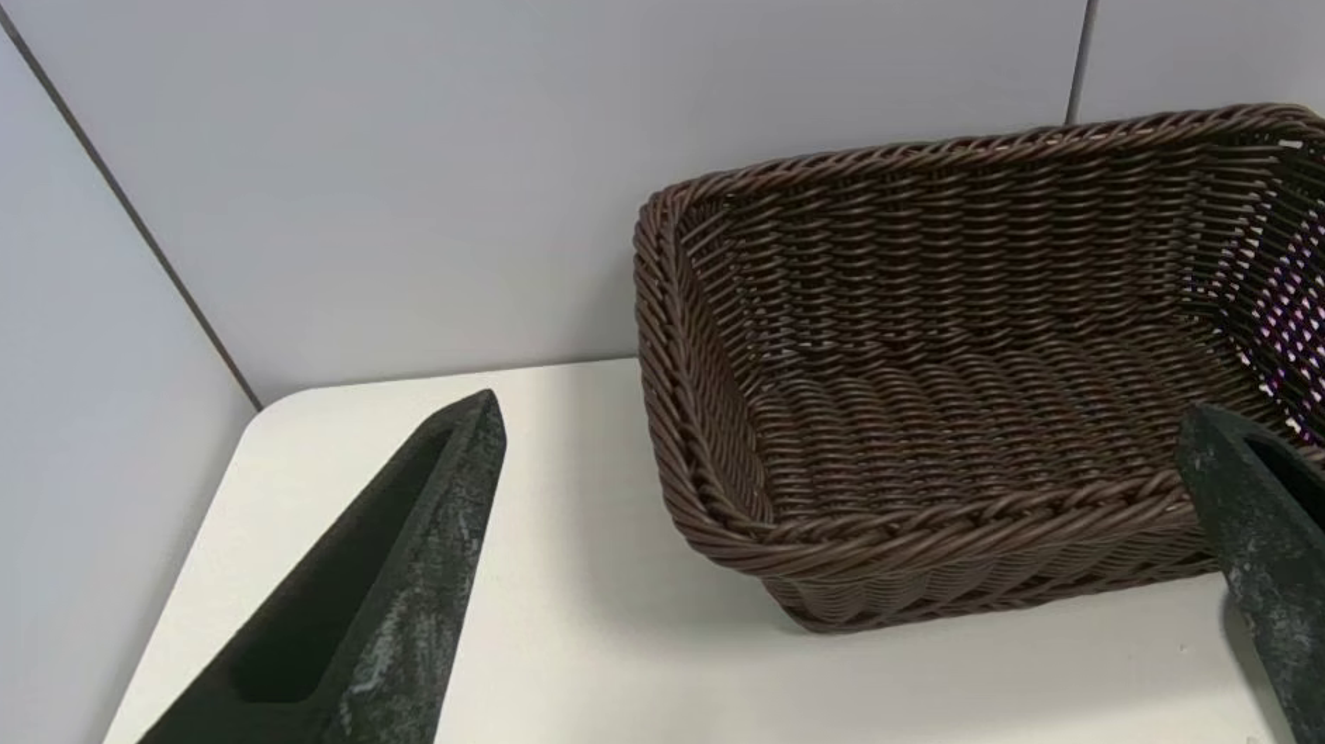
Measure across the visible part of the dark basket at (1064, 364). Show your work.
Real span ≈ 19.1 cm
Opposite edges: (1095, 124), (1160, 580)
Span in pixels = √((1160 - 1095)² + (580 - 124)²) = 461 px
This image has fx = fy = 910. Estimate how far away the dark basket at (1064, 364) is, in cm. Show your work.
Depth = focal length · real span / span in pixels = 910 · 19.1 / 461 = 37.7 cm
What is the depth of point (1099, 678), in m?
0.32
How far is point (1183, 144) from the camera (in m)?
0.38
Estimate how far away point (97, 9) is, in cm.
32.4
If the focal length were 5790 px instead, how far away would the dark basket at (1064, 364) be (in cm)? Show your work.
Depth = focal length · real span / span in pixels = 5790 · 19.1 / 461 = 239.9 cm
